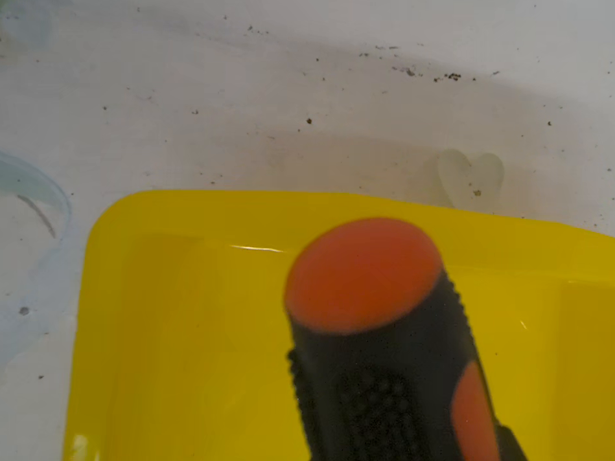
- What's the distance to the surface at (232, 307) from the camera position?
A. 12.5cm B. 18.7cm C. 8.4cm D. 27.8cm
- B. 18.7cm
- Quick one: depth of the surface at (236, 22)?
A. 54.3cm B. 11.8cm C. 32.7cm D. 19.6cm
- D. 19.6cm
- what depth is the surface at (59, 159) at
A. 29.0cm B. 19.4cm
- B. 19.4cm
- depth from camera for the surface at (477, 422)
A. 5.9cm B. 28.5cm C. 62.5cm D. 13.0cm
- A. 5.9cm
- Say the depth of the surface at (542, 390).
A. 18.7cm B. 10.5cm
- A. 18.7cm
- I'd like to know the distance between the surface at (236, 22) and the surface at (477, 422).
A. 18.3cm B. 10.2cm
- A. 18.3cm
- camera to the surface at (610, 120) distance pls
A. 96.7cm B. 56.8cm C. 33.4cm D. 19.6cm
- D. 19.6cm
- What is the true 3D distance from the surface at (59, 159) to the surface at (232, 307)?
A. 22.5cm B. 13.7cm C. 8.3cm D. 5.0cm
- C. 8.3cm
